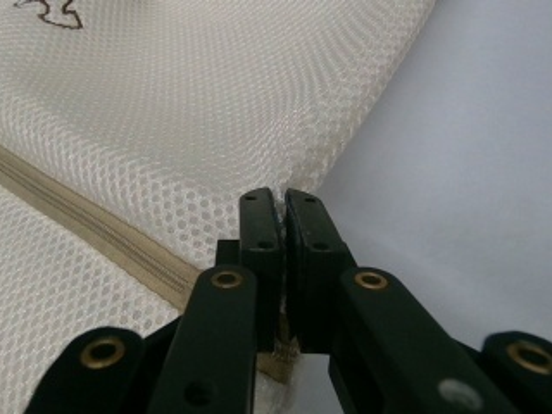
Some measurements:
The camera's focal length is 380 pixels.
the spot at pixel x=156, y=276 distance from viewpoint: 12.8 centimetres
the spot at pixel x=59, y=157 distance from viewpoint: 16.2 centimetres
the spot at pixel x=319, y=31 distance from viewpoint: 18.7 centimetres
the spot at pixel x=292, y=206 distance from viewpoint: 9.9 centimetres
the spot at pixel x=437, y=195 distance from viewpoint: 15.1 centimetres
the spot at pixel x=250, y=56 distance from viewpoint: 19.5 centimetres
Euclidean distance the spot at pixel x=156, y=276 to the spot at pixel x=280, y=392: 5.8 centimetres
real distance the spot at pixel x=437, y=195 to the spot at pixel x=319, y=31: 9.9 centimetres
